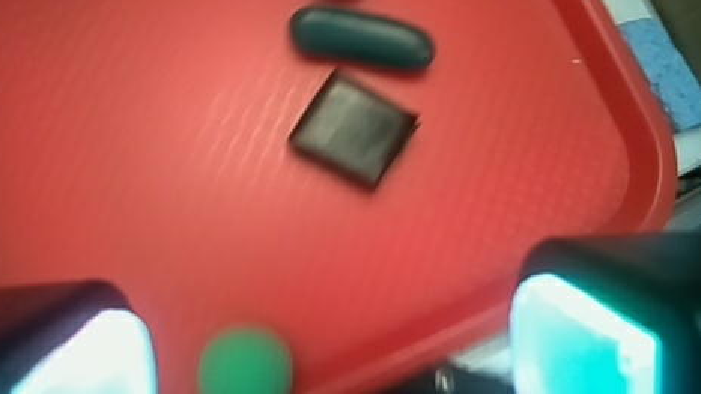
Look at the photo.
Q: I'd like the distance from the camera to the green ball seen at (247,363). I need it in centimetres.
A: ~20.2 cm
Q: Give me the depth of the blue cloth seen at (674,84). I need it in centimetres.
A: ~25.3 cm
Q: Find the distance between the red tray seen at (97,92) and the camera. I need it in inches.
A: ~9.9 in
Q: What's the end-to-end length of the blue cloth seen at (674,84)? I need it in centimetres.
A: ~6.5 cm
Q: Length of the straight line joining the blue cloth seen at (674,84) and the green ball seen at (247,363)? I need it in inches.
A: ~9.9 in
